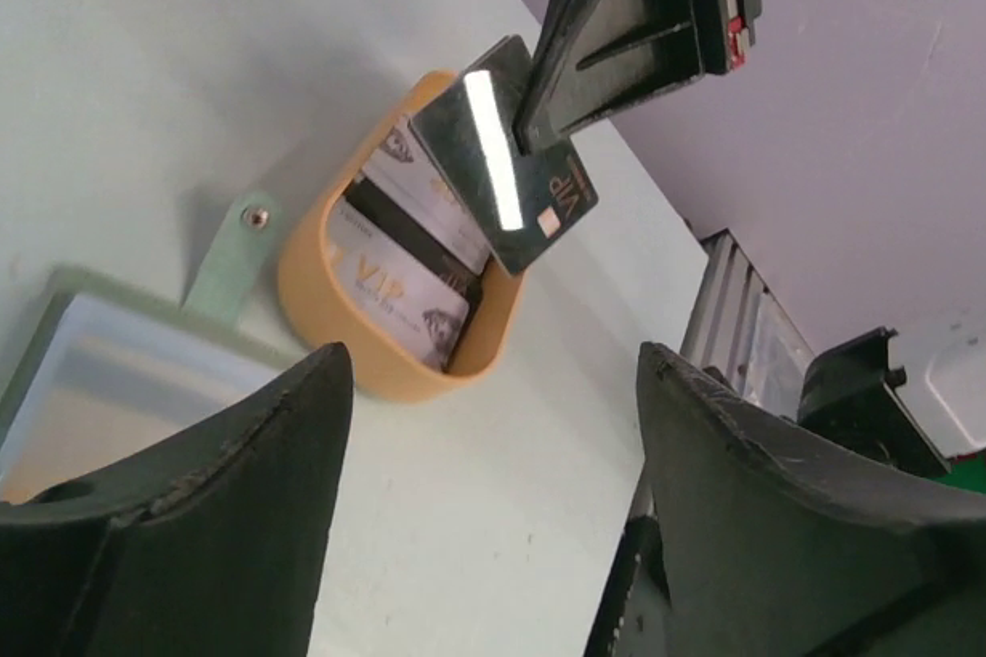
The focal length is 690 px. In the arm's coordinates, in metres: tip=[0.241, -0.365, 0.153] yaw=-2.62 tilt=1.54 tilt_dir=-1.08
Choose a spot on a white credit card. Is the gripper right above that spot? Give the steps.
White credit card: at (400, 295)
Going straight down, the gripper lands at: (202, 514)
Gap right in the picture ≈ 0.059 m
Gap up in the picture ≈ 0.110 m
Picture right, in the arm's axes = (cos(yaw), sin(yaw)) = (cos(-2.62), sin(-2.62)) = (-0.867, -0.498)
Picture up, in the arm's axes = (-sin(yaw), cos(yaw)) = (0.498, -0.867)
Move = gap right * picture right + gap up * picture up = 0.059 * (-0.867, -0.498) + 0.110 * (0.498, -0.867) = (0.004, -0.125) m
Target = tip + move = (0.241, -0.365) + (0.004, -0.125) = (0.245, -0.490) m
Length of the move = sqrt(0.004^2 + (-0.125)^2) = 0.125 m
Lined up (within 0.02 m)? 0.125 >= 0.02, so no
